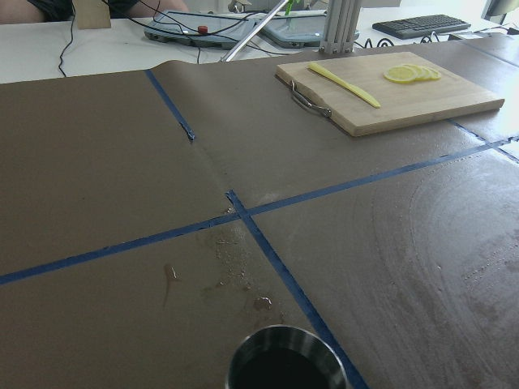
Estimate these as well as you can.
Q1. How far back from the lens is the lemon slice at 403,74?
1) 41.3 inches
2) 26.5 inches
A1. 2) 26.5 inches

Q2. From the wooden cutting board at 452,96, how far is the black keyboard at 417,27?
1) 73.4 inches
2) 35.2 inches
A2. 2) 35.2 inches

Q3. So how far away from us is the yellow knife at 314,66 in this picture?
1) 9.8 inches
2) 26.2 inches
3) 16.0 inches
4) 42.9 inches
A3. 2) 26.2 inches

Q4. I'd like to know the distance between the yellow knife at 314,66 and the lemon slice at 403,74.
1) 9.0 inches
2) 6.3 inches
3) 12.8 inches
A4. 2) 6.3 inches

